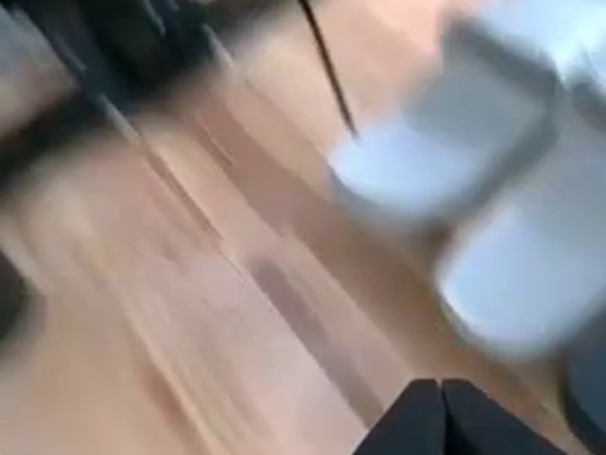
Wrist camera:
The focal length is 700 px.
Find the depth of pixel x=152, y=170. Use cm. The camera is 57.9 centimetres from pixel x=152, y=170.
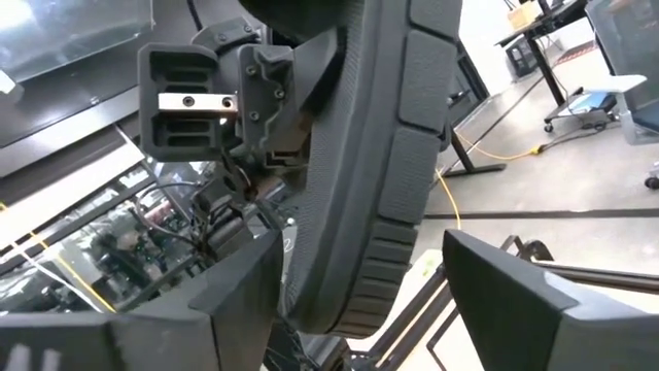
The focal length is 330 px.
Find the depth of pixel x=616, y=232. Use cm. The camera is 180.9 centimetres from pixel x=616, y=232.
